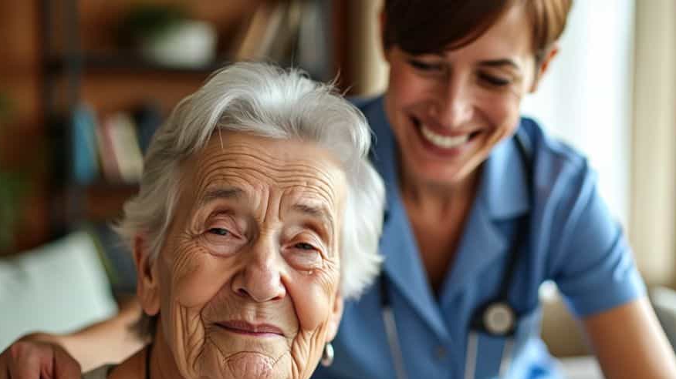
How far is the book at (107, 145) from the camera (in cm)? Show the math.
Endpoints: (100, 117), (114, 182)
Real size ≈ 31.6 cm
Size in pixels = √((114 - 100)² + (182 - 117)²) = 66 px
Focal length ≈ 960 px
Depth = focal length · real size / size in pixels = 960 · 31.6 / 66 = 459.6 cm
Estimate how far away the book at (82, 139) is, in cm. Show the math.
Endpoints: (81, 104), (86, 184)
Real size ≈ 37.5 cm
Size in pixels = √((86 - 81)² + (184 - 104)²) = 80 px
Depth = focal length · real size / size in pixels = 960 · 37.5 / 80 = 450.0 cm
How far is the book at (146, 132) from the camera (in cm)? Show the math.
Endpoints: (160, 109), (139, 148)
Real size ≈ 21.8 cm
Size in pixels = √((160 - 139)² + (148 - 109)²) = 44 px
Depth = focal length · real size / size in pixels = 960 · 21.8 / 44 = 475.6 cm
